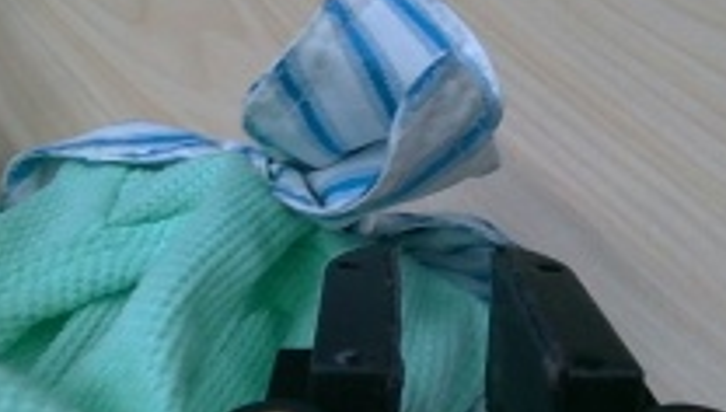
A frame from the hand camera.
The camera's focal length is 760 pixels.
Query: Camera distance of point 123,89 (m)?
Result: 0.231 m
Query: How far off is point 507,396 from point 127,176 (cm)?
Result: 10.0 cm
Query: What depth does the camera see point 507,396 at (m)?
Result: 0.088 m
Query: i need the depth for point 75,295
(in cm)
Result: 14.5 cm
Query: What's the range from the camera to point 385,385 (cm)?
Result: 7.2 cm
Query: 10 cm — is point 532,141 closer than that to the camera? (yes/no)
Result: no
